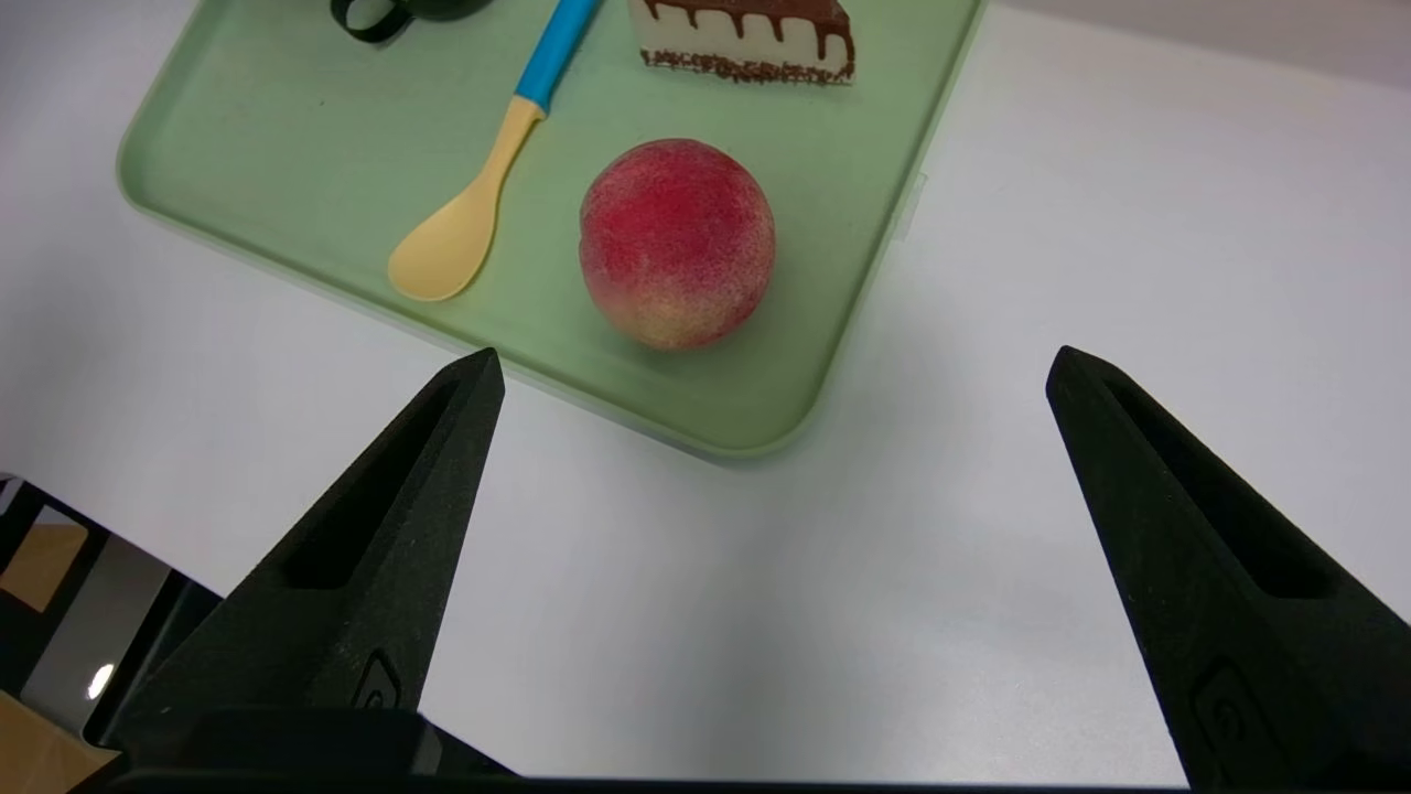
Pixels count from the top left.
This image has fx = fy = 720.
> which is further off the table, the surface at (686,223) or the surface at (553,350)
The surface at (686,223).
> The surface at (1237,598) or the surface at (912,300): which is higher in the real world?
The surface at (1237,598).
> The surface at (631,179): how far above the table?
~74 mm.
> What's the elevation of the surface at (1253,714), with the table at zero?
~200 mm.
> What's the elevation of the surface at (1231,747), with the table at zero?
~196 mm.
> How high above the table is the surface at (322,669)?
~220 mm.
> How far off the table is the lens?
~280 mm.
